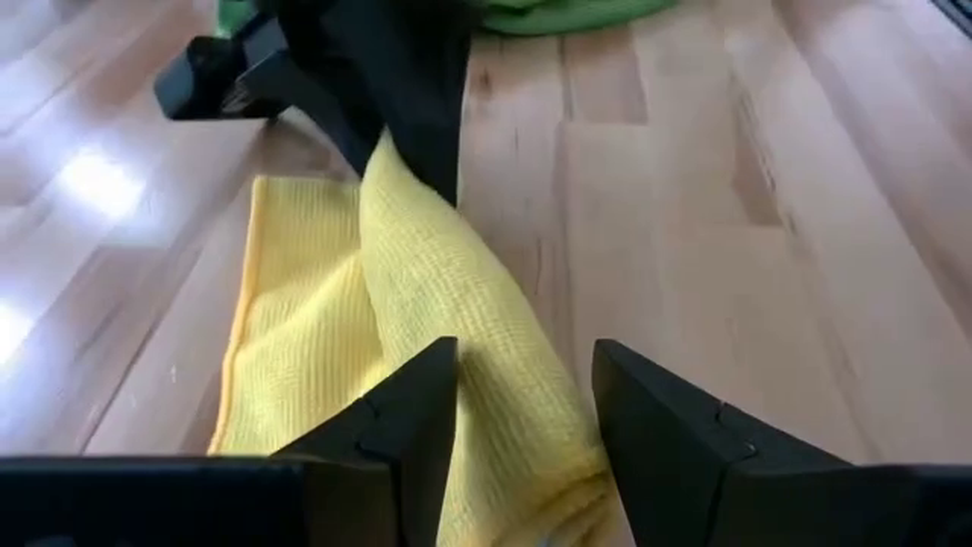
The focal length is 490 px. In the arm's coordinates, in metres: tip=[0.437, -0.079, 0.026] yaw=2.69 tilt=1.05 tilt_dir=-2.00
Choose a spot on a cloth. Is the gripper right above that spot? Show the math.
Cloth: pixel (375, 278)
Where the gripper would land: (535, 364)
Offset right in the image ≈ -0.044 m
Offset up in the image ≈ 0.038 m
Image right, in the arm's axes = (cos(yaw), sin(yaw)) = (cos(2.69), sin(2.69)) = (-0.900, 0.436)
Image up, in the arm's axes = (-sin(yaw), cos(yaw)) = (-0.436, -0.900)
Move = offset right × image right + offset up × image up = -0.044 × (-0.900, 0.436) + 0.038 × (-0.436, -0.900) = (0.023, -0.053) m
Goal = tip + move = (0.437, -0.079) + (0.023, -0.053) = (0.460, -0.132) m
Distance to move = √(0.023² + (-0.053)²) = 0.058 m
Lined up (within 0.02 m)? 0.058 ≥ 0.02, so no
